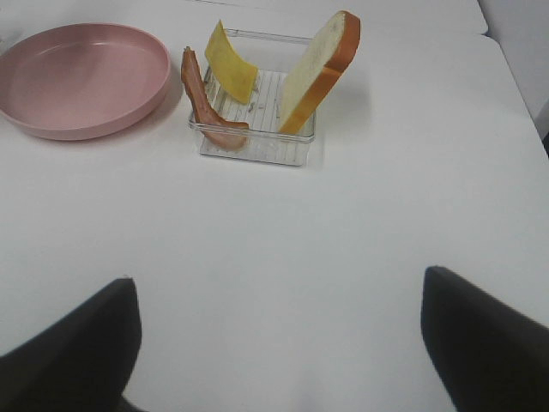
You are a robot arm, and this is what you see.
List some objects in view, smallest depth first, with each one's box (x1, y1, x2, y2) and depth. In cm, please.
- bread slice: [279, 11, 360, 134], 42.3 cm
- brown sausage: [181, 46, 249, 150], 43.4 cm
- pink plate: [0, 24, 171, 140], 53.7 cm
- yellow cheese slice: [205, 21, 258, 104], 54.2 cm
- clear plastic basket: [189, 29, 316, 166], 57.1 cm

